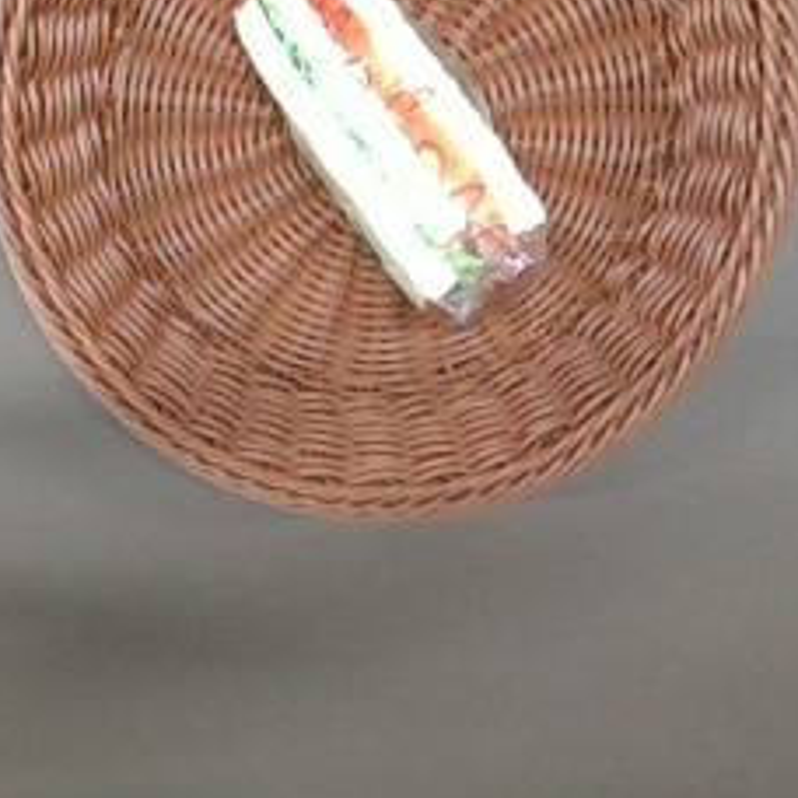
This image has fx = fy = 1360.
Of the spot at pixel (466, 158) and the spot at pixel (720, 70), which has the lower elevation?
spot at pixel (720, 70)

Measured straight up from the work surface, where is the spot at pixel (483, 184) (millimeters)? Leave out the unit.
118

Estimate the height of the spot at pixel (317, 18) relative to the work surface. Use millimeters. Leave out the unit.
57

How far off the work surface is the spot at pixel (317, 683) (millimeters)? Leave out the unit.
0

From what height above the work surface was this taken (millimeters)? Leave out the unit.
558

